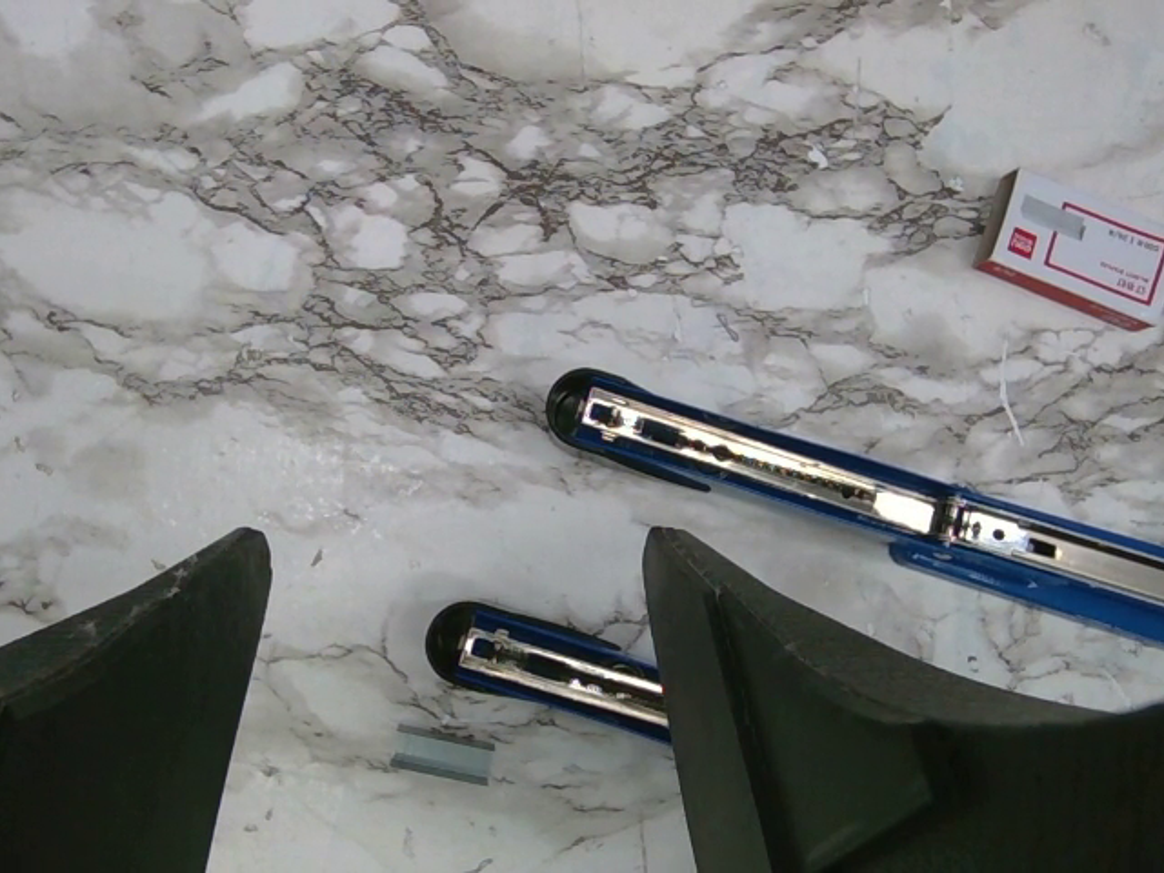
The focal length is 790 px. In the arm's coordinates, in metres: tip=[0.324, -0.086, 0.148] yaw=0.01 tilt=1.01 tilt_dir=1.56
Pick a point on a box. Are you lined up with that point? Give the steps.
Box: pixel (1072, 246)
Spot straight below the gripper: (459, 549)
Offset right in the picture: about 0.229 m
Offset up in the picture: about 0.112 m
Picture right, in the arm's axes = (cos(yaw), sin(yaw)) = (cos(0.01), sin(0.01)) = (1.000, 0.010)
Picture up, in the arm's axes = (-sin(yaw), cos(yaw)) = (-0.010, 1.000)
Move = offset right * picture right + offset up * picture up = 0.229 * (1.000, 0.010) + 0.112 * (-0.010, 1.000) = (0.228, 0.114) m
Goal = tip + move = (0.324, -0.086) + (0.228, 0.114) = (0.552, 0.028) m
Distance to move = sqrt(0.228^2 + 0.114^2) = 0.255 m
Lined up (within 0.02 m)? 0.255 >= 0.02, so no
